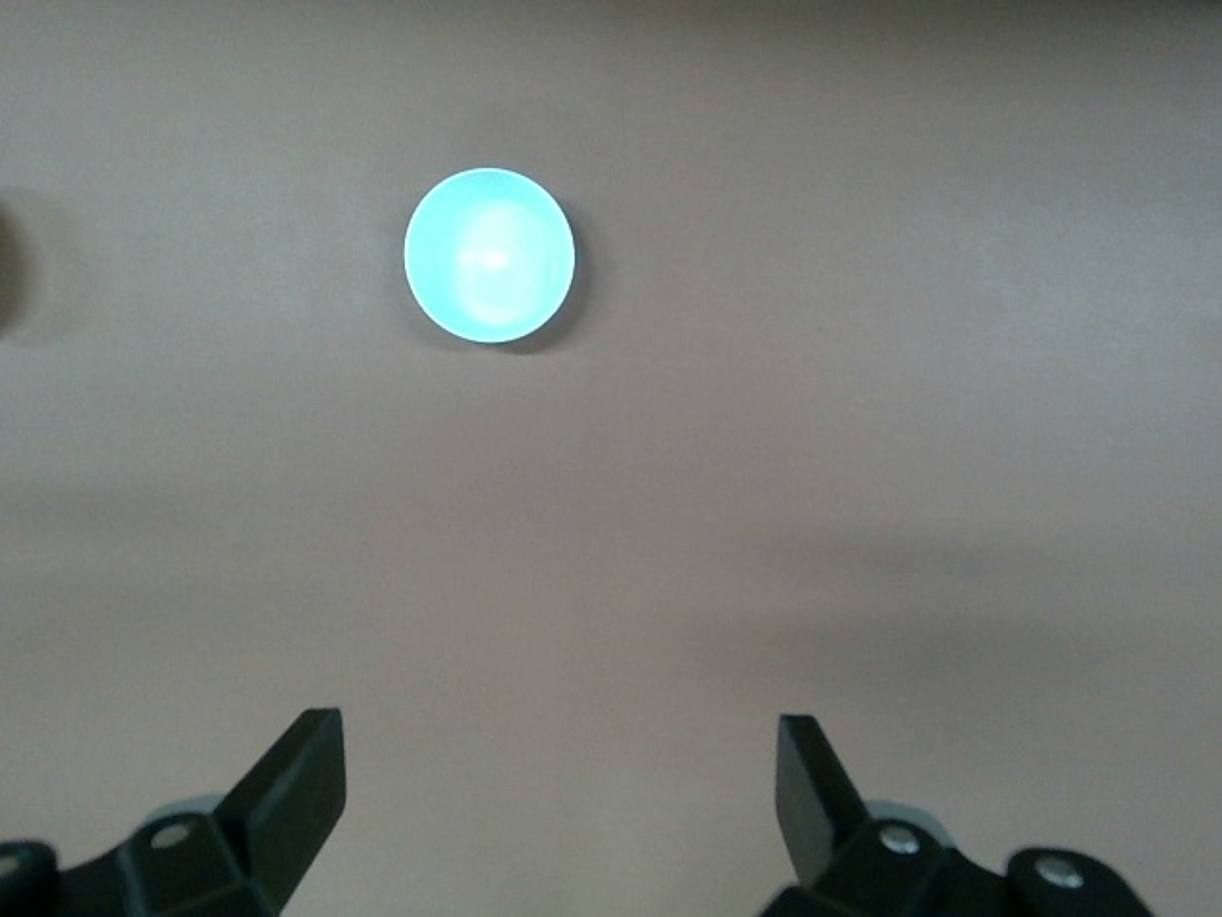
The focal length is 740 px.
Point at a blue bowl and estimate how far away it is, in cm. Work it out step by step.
Location: (489, 256)
Endpoints: (489, 169), (489, 342)
Span in the image = 342 - 169 = 173 px
Actual span ≈ 12.2 cm
Distance from the camera = focal length * actual span / span in the image = 740 * 12.2 / 173 = 52.2 cm
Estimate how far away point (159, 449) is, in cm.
58.2
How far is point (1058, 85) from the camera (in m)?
0.542
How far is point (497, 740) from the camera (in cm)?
61.4
